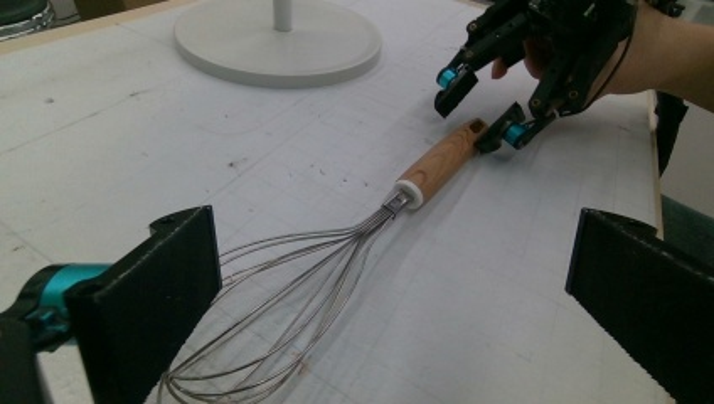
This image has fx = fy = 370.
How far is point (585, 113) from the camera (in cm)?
35.0
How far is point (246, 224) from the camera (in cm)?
20.5
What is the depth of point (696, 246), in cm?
32.6
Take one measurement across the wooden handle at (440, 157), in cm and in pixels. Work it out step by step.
True size ≈ 2.3 cm
Endpoints: (431, 148), (454, 172)
Size in the image = √((454 − 431)² + (172 − 148)²) = 33 px
